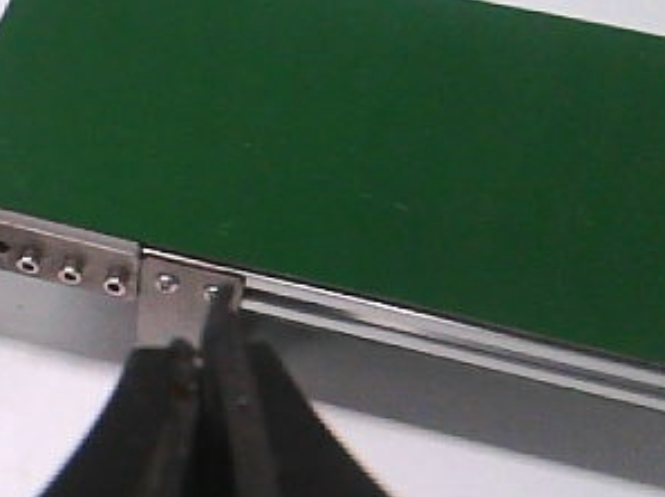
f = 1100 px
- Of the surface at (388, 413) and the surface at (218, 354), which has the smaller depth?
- The surface at (218, 354).
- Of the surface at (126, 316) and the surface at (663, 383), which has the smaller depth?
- The surface at (663, 383).
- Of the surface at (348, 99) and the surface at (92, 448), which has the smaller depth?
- The surface at (92, 448).
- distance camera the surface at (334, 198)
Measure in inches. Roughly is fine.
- Depth: 14 inches.
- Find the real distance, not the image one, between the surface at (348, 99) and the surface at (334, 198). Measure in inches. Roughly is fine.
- About 2 inches, straight-line.
